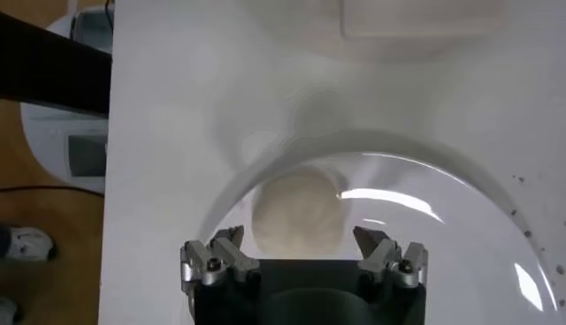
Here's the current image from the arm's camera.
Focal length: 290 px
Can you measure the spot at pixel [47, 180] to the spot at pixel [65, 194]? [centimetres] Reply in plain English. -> Measured point to point, the spot at pixel [47, 180] and the spot at pixel [65, 194] are 9.1 cm apart.
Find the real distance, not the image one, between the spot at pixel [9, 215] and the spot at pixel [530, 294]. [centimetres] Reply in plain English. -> The spot at pixel [530, 294] lies at a distance from the spot at pixel [9, 215] of about 148.4 cm.
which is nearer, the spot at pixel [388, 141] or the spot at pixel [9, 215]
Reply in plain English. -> Depth-wise, of the spot at pixel [388, 141] and the spot at pixel [9, 215], the nearer is the spot at pixel [388, 141].
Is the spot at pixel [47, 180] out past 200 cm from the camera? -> No
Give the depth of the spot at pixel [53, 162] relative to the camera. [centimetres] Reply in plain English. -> Along the camera's viewing axis, the spot at pixel [53, 162] is 83.5 cm out.
